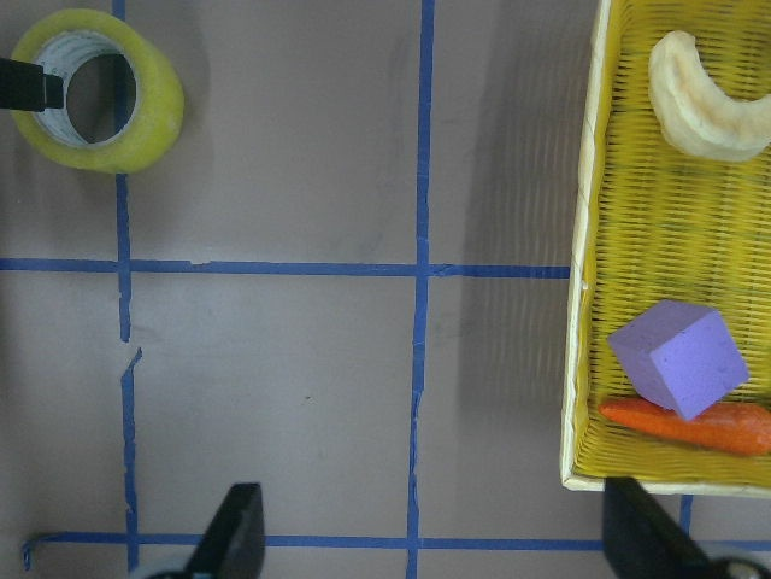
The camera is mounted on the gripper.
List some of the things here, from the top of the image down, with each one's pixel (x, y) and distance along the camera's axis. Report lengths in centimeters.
- peeled banana: [695, 116]; 39.5 cm
- yellow wicker basket: [655, 222]; 44.7 cm
- purple cube: [681, 357]; 39.1 cm
- orange carrot: [741, 428]; 43.3 cm

